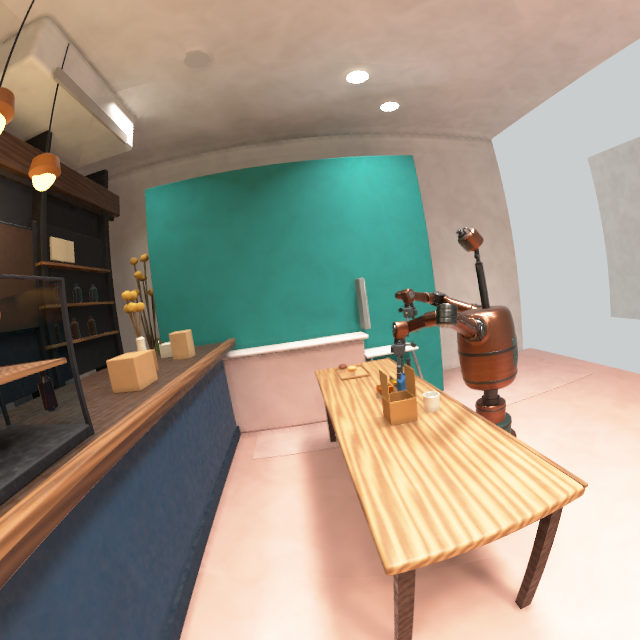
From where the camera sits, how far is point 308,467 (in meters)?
2.81

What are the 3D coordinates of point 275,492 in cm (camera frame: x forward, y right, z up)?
(243.5, -36.6, -141.9)

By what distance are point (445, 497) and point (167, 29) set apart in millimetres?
3692

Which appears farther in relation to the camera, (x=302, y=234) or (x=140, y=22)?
(x=302, y=234)

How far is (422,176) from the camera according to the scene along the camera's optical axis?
4901 mm

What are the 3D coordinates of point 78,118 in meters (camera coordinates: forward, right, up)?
(2.074, -2.257, 1.884)

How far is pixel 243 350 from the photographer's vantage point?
3813mm

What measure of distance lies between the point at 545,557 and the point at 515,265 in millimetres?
5396

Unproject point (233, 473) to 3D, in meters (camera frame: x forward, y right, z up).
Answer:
(2.803, -0.817, -1.450)

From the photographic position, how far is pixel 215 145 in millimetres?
4394

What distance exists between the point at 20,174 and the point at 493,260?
6.48 m

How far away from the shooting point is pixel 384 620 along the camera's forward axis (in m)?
1.09

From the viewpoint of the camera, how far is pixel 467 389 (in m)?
4.08

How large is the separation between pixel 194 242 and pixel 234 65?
7.031 feet

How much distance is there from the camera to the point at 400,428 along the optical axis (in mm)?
1668

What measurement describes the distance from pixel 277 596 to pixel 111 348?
3.21 meters

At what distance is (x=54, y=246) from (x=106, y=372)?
4.325 ft

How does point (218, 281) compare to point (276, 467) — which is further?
point (218, 281)

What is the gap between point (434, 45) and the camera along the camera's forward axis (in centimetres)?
247.9

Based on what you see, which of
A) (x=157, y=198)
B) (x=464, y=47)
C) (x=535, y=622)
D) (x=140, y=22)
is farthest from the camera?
(x=157, y=198)

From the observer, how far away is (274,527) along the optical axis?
197.3 cm

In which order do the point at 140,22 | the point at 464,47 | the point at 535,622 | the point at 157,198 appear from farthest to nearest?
the point at 157,198
the point at 464,47
the point at 140,22
the point at 535,622
